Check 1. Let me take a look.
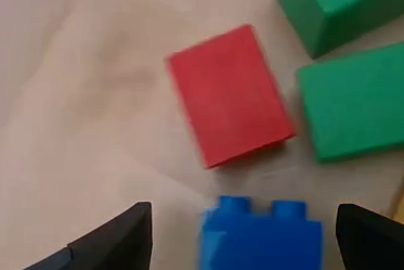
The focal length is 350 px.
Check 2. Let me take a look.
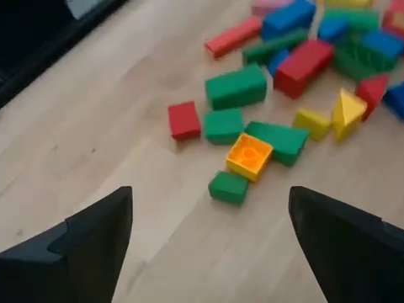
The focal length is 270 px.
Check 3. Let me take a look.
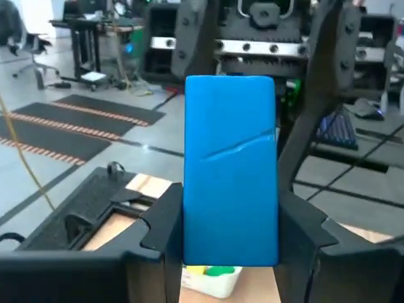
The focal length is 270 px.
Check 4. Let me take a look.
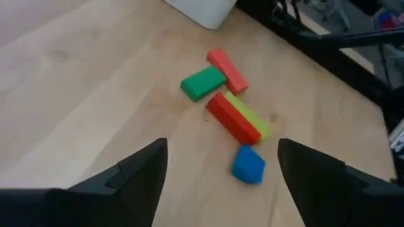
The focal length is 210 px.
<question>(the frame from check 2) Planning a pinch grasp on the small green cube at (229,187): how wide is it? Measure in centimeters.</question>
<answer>Somewhere near 3.3 centimetres.</answer>
